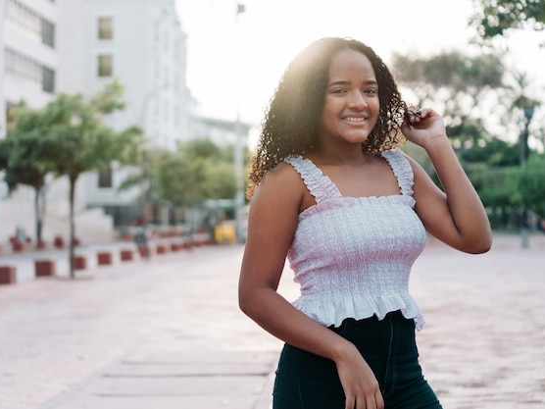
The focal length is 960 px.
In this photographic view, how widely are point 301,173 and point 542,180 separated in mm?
42941

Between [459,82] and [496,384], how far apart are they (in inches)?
1955

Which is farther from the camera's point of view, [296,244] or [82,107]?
[82,107]

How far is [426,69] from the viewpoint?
174 feet

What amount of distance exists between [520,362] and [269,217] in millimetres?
6369

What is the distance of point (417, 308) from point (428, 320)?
31.2 ft

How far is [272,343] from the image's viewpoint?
9766mm

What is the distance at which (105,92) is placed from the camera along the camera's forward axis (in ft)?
69.8

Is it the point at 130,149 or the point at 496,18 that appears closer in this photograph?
the point at 496,18

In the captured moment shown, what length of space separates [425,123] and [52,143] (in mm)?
18473

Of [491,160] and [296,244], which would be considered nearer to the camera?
[296,244]

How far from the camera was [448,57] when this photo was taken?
5400 cm

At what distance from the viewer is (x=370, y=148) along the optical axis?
2.78 metres

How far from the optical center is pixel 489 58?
56.2 meters

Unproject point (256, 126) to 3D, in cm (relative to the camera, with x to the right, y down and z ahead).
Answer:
(-5, -25, 300)

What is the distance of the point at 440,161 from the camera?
2.68m

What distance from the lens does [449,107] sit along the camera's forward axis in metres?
56.5

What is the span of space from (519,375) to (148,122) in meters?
58.3

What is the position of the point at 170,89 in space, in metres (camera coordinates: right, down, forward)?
(-7.61, -8.52, 71.11)

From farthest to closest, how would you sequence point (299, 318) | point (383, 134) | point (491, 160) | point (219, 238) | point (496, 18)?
point (491, 160) > point (219, 238) > point (496, 18) > point (383, 134) > point (299, 318)

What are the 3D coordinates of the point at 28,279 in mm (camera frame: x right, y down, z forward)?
(-5428, 1660, 21371)

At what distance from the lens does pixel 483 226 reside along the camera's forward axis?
2.53 meters

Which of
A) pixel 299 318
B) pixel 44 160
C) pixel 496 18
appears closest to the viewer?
pixel 299 318
